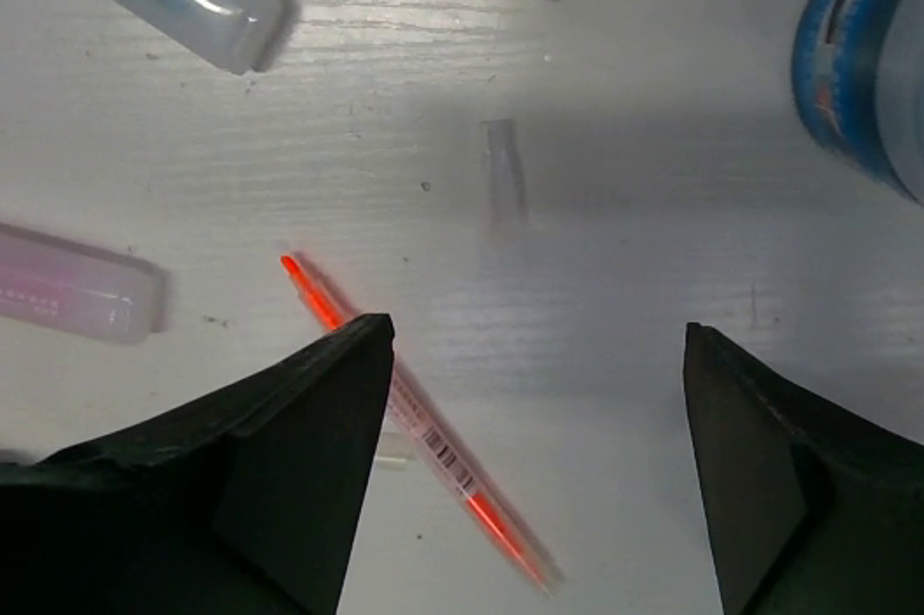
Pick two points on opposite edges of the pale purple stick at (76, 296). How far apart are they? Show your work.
Real size ≈ 2.4 cm
Opposite edges: (68, 331), (89, 246)
Size in pixels = sqrt((89 - 68)^2 + (331 - 246)^2) = 88 px
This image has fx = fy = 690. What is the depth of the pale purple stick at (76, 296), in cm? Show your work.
Distance = focal length * real size / size in pixels = 690 * 2.4 / 88 = 18.8 cm
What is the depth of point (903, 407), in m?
0.21
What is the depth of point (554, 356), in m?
0.21
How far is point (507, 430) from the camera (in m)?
0.22
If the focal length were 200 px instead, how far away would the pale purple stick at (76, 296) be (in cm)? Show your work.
Distance = focal length * real size / size in pixels = 200 * 2.4 / 88 = 5.5 cm
